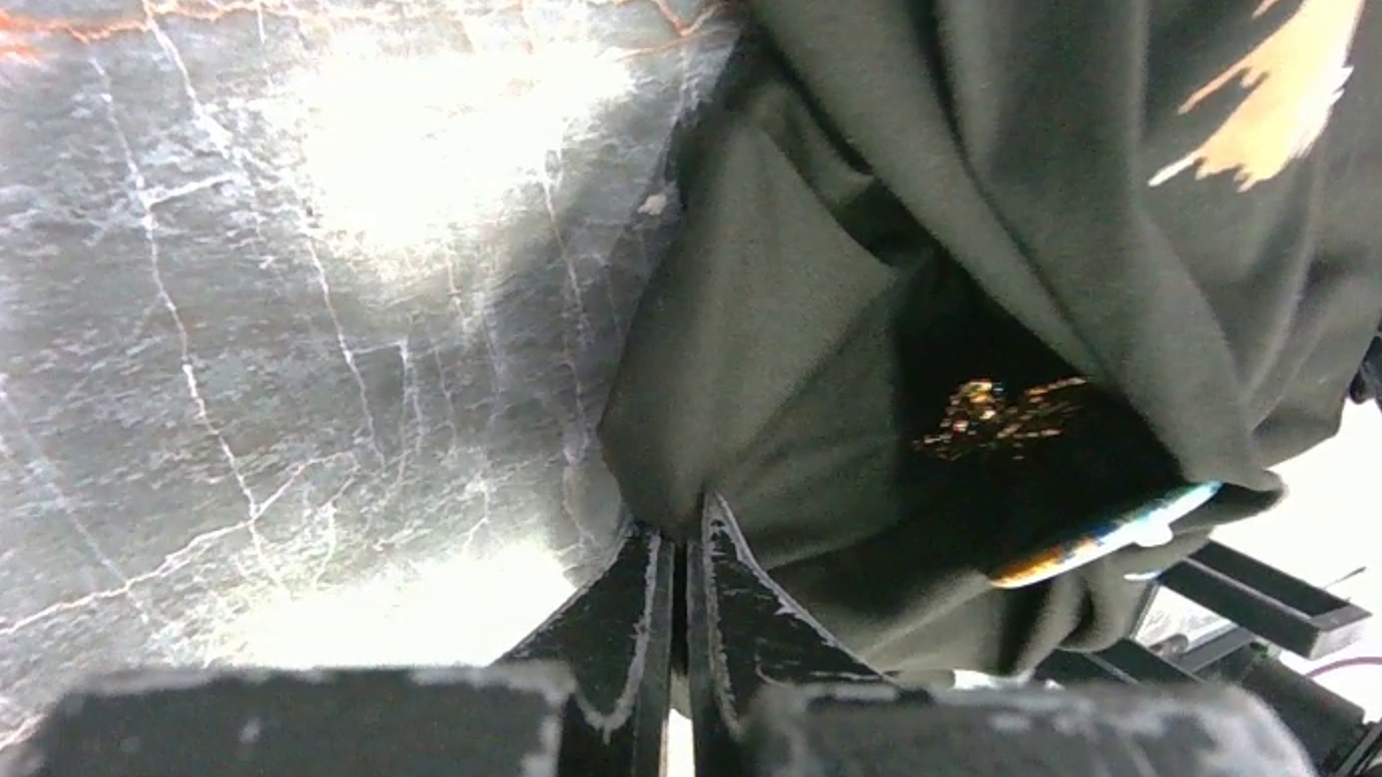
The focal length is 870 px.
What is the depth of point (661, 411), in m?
0.132
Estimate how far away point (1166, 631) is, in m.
0.411
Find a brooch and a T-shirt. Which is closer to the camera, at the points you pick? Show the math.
Brooch: at (990, 423), depth ≈ 17.4 cm
T-shirt: at (1102, 155), depth ≈ 12.4 cm
Depths: 12.4 < 17.4
Closer: T-shirt
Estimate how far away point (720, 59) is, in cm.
13.4
